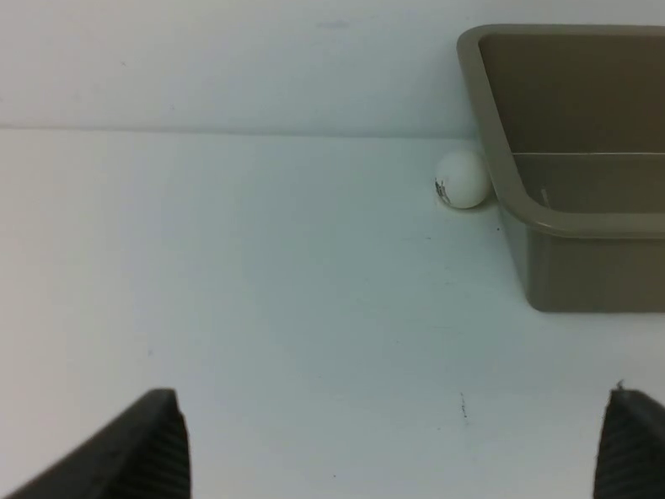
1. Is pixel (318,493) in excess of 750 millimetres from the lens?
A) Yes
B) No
B
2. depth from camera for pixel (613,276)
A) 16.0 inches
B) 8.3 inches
A
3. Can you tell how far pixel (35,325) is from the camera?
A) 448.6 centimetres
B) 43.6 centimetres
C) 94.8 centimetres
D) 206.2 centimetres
B
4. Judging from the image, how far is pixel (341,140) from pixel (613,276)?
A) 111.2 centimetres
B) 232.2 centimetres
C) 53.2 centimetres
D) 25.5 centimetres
D
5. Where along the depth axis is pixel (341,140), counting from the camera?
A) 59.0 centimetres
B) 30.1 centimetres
A
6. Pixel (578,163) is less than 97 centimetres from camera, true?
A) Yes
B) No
A
